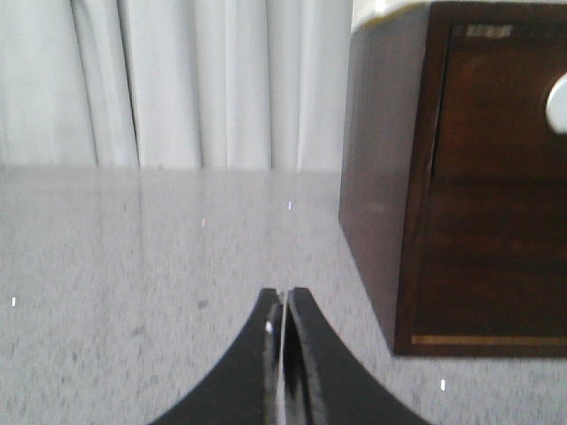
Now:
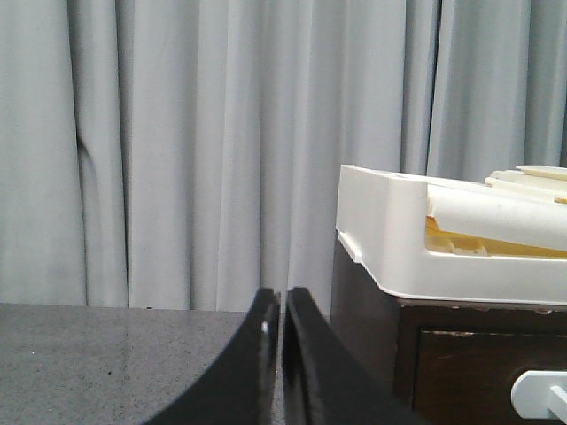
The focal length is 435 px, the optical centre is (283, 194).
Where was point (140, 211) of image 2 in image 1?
[142, 63]
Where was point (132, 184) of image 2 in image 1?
[131, 34]
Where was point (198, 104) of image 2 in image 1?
out of view
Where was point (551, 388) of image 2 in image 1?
out of view
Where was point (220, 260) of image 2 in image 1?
[228, 116]
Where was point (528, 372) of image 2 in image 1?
out of view
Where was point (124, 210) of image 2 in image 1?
[125, 64]
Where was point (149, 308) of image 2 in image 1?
[161, 165]
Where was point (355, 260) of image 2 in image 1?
[375, 16]
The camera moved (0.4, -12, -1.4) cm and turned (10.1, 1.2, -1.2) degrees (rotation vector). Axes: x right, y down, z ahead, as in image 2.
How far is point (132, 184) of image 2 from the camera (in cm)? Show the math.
In image 1: (131, 34)
Lens distortion: small
With the camera's turn undone = (131, 34) rotated by (-10.1, -1.2, 1.2) degrees = (131, 113)
Parallax in y = 113 - 184 = -71 px
Pixels from centre = 113 - 194 = -81 px
Depth = (focal length * move down - pixels from centre * move ahead) / parallax = (435 * (-12) - (-81) * (-1.4)) / (-71) = (-5220 - 113.4) / (-71) = -5333.4 / (-71) = 75.1 cm
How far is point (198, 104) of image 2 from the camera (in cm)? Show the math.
In image 1: out of view, so can't triangulate
Depth ~ 77.1 cm
